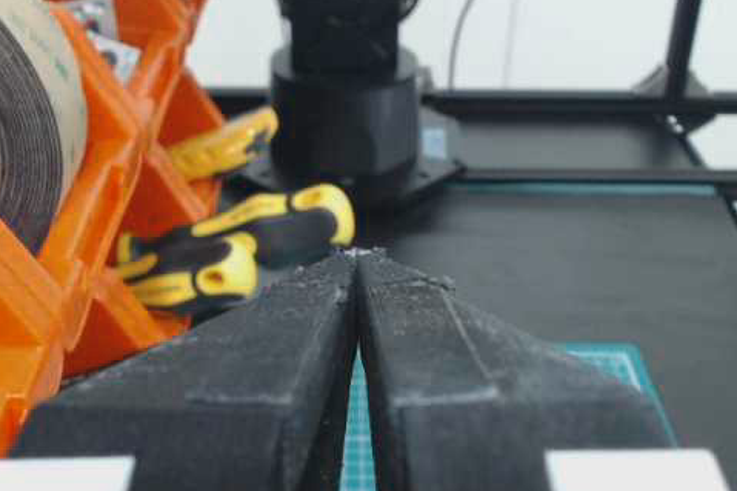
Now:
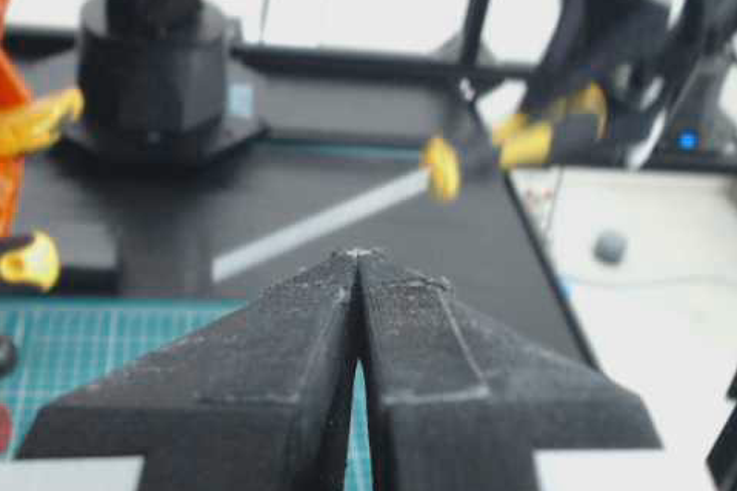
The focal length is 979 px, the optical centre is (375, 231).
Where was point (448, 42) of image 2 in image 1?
[652, 74]
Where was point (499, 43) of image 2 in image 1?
[707, 74]
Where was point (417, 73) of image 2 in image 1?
[620, 109]
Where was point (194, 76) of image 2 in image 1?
[387, 113]
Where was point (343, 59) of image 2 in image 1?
[539, 100]
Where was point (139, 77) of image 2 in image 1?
[331, 117]
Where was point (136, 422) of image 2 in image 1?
on the gripper
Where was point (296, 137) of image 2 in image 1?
[494, 177]
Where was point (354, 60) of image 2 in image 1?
[550, 101]
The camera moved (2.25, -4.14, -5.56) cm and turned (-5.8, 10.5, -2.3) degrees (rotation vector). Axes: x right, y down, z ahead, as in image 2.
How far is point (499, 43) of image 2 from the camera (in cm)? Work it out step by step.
In image 1: (707, 74)
Lens distortion: small
Without the rotation = (707, 74) rotated by (5.8, -10.5, 2.3) degrees = (529, -11)
Disparity in y = -11 - 43 = -54 px
Pixels from centre = -11 - 231 = -242 px
Depth = (focal length · move down - pixels from centre · move ahead) / disparity = (979 · (-4.14) - (-242) · (-5.56)) / (-54) = (-4053.06 - 1345.52) / (-54) = -5398.58 / (-54) = 100.0 cm
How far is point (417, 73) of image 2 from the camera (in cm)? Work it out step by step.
In image 1: (620, 109)
Lens distortion: small
Without the rotation = (620, 109) rotated by (5.8, -10.5, 2.3) degrees = (445, 18)
Disparity in y = 18 - 73 = -55 px
Pixels from centre = 18 - 231 = -213 px
Depth = (focal length · move down - pixels from centre · move ahead) / disparity = (979 · (-4.14) - (-213) · (-5.56)) / (-55) = (-4053.06 - 1184.28) / (-55) = -5237.34 / (-55) = 95.2 cm
